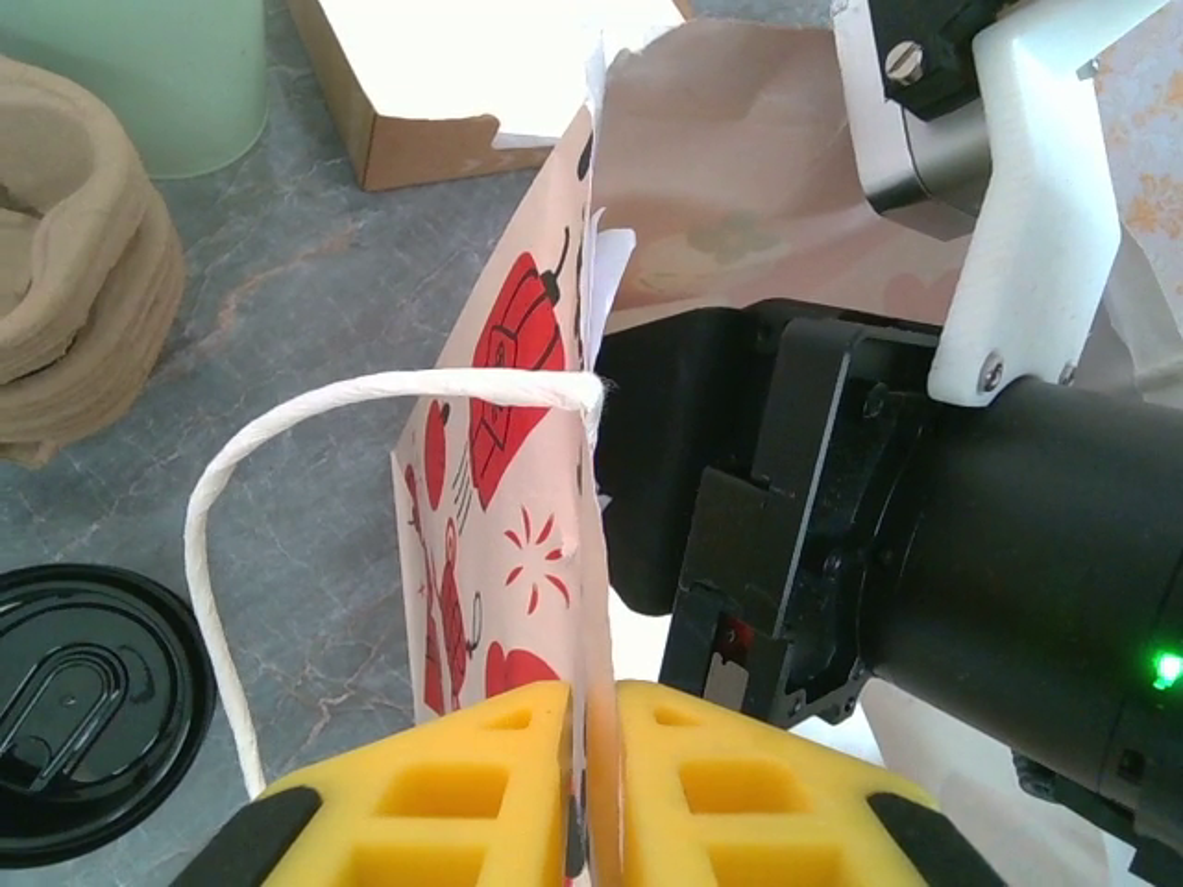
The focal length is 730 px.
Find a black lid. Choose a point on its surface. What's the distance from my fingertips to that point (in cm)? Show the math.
Where the fingertips would meet: at (591, 714), depth ~ 9.4 cm
Black lid: at (104, 664), depth ~ 24.2 cm
Forward = object depth - fingertip depth = 24.2 - 9.4 = 14.8 cm
Right of the fingertips ~ -16.2 cm
Down from the fingertips ~ 3.9 cm
Straight-line distance = sqrt(forward**2 + right**2 + down**2) = sqrt(14.8**2 + (-16.2)**2 + 3.9**2) = 22.3 cm
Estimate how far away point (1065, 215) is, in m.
0.11
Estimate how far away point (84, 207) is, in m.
0.21
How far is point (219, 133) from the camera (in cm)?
33.3
